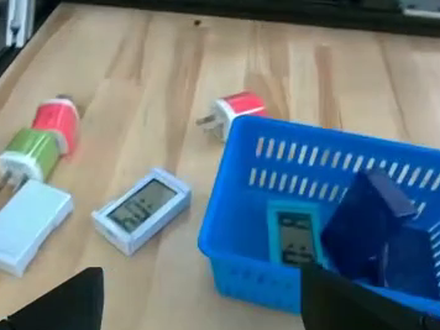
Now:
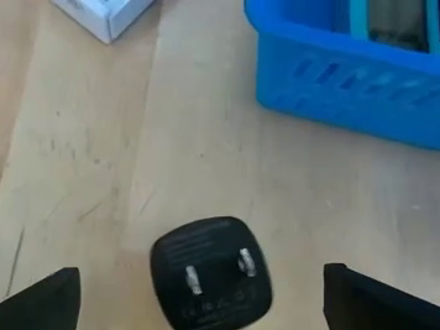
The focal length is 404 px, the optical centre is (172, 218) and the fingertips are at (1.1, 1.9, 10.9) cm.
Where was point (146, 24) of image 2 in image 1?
[150, 246]
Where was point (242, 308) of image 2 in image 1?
out of view
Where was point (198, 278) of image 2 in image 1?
out of view
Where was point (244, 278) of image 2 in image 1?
out of view
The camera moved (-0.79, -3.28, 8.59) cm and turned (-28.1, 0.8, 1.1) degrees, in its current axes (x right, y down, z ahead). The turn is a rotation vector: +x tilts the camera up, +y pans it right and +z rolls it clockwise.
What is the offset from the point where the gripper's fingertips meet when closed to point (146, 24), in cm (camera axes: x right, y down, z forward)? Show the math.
Same point in image 1: (150, 246)
Lens distortion: small, but the point shifts too little to triangulate reliably
Depth ≈ 15.6 cm
Right of the camera = (x - centre x) * depth / focal length = (146 - 172) * 15.6 / 404 = -1.0 cm
Down from the camera = (y - centre y) * depth / focal length = (24 - 218) * 15.6 / 404 = -7.5 cm
Offset = (right, down, depth) - fingertips = (-1.0, -7.5, 15.6) - (1.1, 1.9, 10.9) = (-2.1, -9.4, 4.7) cm
Would the fingertips close on that exact spot? no
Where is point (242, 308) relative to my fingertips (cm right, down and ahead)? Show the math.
Same point in image 1: out of view, so can't triangulate
Depth ≈ 10.5 cm
Right of the camera = (x - centre x) * depth / focal length = (242 - 172) * 10.5 / 404 = 1.8 cm
Down from the camera = (y - centre y) * depth / focal length = (308 - 218) * 10.5 / 404 = 2.3 cm
Offset = (right, down, depth) - fingertips = (1.8, 2.3, 10.5) - (1.1, 1.9, 10.9) = (0.7, 0.4, -0.4) cm
Would the fingertips close on that exact spot? yes
